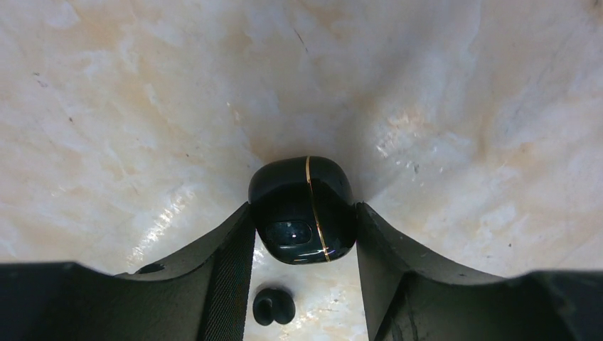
Check whether the distance from the camera to the spot at column 296, row 101 is below 10 in. Yes or no?
Answer: yes
How far does the camera sit from the black earbud @ column 274, row 306 (inches)?
Answer: 7
I'd like the distance from the camera to the spot at column 365, row 74. Answer in inches.
Answer: 5
How far off is the spot at column 100, row 116 from whoever took this picture (inches)?
Answer: 5
What's the depth of the spot at column 83, row 209 in this frame (inches)?
Answer: 6
So how far away from us is the spot at column 491, row 23 in this picture (inches)?
Answer: 4
